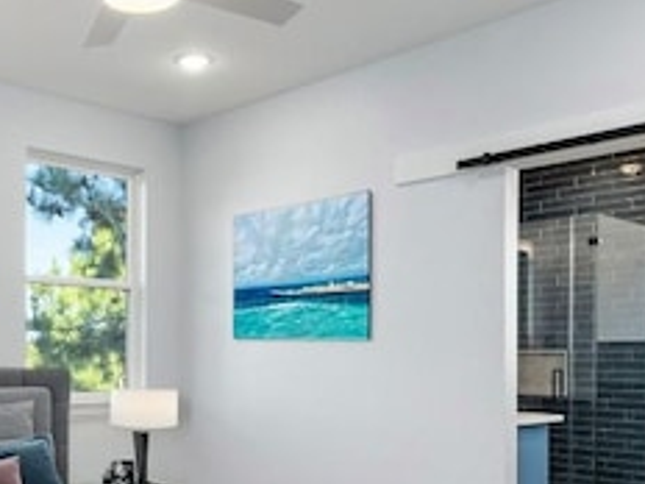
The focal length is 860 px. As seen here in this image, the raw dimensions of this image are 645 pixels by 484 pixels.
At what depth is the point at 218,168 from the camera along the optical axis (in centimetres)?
550

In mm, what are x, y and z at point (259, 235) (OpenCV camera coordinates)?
(-392, -33, 5192)

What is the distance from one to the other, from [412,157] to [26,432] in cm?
235

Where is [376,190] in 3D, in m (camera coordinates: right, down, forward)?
(0.24, -0.25, 4.73)

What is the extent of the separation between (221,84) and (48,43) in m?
1.10

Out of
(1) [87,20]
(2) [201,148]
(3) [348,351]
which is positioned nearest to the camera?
(1) [87,20]

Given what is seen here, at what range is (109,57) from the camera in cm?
445

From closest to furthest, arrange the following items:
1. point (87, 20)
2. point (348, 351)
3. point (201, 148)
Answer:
1. point (87, 20)
2. point (348, 351)
3. point (201, 148)

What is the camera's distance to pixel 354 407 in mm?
4634

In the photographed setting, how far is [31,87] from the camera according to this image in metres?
4.82

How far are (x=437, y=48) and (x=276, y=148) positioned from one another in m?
1.10

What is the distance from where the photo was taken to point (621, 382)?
6.19 metres

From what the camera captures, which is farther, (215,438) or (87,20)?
(215,438)

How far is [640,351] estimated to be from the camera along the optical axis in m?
6.08

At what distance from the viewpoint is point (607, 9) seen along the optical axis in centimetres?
406

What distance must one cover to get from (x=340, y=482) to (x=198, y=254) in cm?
176

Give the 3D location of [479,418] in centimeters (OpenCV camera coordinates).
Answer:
(70, 83, 415)

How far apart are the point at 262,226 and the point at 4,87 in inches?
65.6

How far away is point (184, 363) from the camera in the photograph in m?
5.51

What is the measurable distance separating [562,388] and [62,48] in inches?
165

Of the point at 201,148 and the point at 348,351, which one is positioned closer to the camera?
the point at 348,351

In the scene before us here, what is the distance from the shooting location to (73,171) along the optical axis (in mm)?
5182
